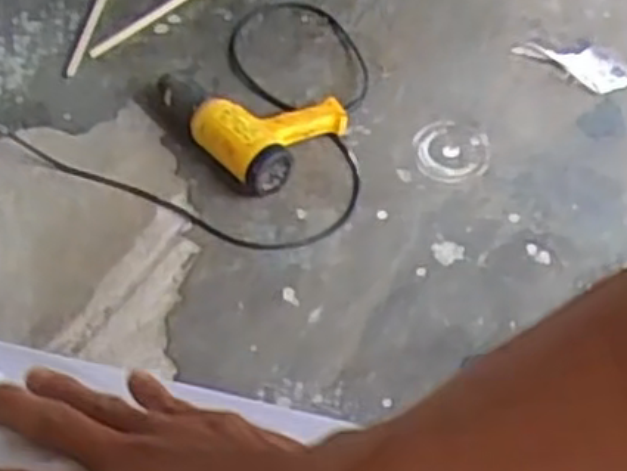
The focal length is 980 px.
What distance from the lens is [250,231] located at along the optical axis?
1262 mm

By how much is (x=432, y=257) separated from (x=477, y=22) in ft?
1.408

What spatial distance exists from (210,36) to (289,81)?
0.454 feet

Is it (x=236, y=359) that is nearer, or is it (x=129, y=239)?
(x=236, y=359)

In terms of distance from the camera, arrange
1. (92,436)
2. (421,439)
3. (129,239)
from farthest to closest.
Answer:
(129,239), (92,436), (421,439)

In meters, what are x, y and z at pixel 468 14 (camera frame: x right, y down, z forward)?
(0.235, -0.336, 1.494)

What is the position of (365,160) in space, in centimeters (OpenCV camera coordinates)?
(7.0, -10.2, 133.0)

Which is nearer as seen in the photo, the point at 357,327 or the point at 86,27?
the point at 357,327

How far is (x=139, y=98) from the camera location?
4.573 ft

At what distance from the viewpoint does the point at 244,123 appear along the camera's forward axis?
128.4 centimetres

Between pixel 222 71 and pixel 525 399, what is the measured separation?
1085 mm

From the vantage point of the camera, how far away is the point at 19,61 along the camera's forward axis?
4.685 ft

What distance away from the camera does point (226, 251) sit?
4.101 ft

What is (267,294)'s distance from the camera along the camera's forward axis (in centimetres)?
121.6

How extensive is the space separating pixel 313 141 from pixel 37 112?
38.6 centimetres

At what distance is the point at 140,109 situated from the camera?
1.384 m

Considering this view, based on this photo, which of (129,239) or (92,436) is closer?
(92,436)

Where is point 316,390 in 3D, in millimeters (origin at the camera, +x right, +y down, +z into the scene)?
(4, 178, 1132)

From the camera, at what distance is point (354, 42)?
4.735 feet

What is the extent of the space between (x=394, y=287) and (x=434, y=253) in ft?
0.248

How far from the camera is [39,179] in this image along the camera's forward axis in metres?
1.310

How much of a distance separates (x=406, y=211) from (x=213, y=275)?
10.55 inches

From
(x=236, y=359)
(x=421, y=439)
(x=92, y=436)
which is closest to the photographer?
(x=421, y=439)
